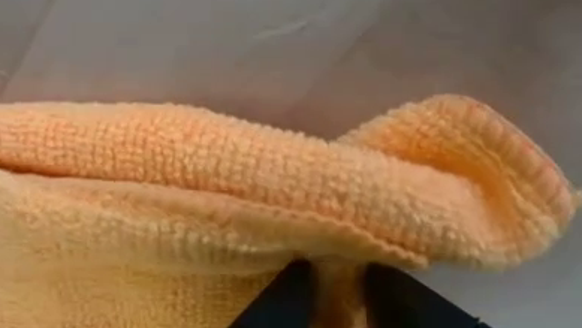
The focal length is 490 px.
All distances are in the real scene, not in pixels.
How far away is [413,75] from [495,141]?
0.062 feet

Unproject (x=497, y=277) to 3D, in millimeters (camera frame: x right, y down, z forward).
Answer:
(45, 25, 104)

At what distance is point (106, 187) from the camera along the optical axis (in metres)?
0.095

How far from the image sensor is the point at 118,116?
0.312 ft

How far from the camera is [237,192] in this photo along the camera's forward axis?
0.299 ft

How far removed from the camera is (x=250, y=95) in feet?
0.317

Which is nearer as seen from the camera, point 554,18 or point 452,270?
point 554,18

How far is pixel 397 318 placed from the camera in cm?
7.7

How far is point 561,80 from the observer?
0.283ft

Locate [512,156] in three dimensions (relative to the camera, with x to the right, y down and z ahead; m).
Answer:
(0.040, -0.001, 0.087)

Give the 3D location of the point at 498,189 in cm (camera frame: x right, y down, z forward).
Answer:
(3.8, 0.5, 8.9)

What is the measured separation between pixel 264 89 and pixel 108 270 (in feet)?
0.167

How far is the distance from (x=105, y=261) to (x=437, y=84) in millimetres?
75

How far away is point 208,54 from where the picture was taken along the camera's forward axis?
0.310 ft

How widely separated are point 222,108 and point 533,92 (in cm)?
5.8

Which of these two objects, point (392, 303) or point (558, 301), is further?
point (558, 301)

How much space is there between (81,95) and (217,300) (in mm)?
52

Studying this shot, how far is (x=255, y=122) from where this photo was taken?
99 mm

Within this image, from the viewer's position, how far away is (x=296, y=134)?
0.301ft

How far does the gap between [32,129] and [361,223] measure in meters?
0.067
